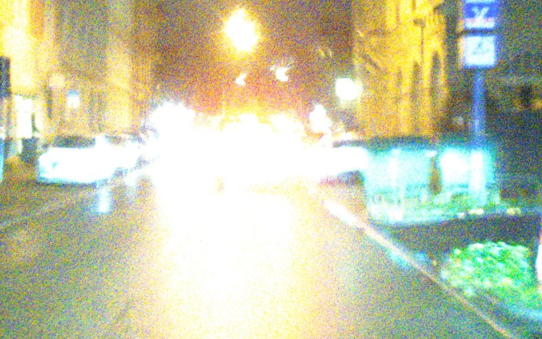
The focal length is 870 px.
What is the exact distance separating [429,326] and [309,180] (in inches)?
777

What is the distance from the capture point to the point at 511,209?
1581 centimetres

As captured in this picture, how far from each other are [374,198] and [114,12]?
4325 centimetres

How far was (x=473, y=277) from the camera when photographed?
8547mm

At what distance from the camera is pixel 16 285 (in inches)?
353

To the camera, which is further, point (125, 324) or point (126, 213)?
point (126, 213)

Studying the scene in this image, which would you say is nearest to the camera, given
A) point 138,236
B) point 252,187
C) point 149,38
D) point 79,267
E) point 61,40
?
point 79,267

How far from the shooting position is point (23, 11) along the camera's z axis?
115 feet

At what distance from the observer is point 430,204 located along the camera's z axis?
54.2 feet

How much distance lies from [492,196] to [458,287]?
8.92 m

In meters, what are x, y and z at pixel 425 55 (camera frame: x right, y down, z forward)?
(5.14, -3.61, 28.83)

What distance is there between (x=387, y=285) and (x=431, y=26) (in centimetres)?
2035

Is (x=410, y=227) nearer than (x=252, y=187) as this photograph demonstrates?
Yes

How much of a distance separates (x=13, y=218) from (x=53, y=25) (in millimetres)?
25495

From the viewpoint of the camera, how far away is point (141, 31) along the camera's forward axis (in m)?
71.6

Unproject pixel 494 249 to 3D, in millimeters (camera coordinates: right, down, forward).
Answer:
(2278, 774, 8917)

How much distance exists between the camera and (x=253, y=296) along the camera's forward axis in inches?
327

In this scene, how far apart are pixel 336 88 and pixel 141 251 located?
125 ft

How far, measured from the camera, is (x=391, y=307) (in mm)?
7704

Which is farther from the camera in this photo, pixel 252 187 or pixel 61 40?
pixel 61 40

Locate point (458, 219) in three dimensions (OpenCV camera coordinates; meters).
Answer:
(3.30, 0.84, 15.35)

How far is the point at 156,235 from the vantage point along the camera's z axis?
13.2 m

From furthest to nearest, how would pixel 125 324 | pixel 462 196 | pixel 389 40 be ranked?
pixel 389 40
pixel 462 196
pixel 125 324
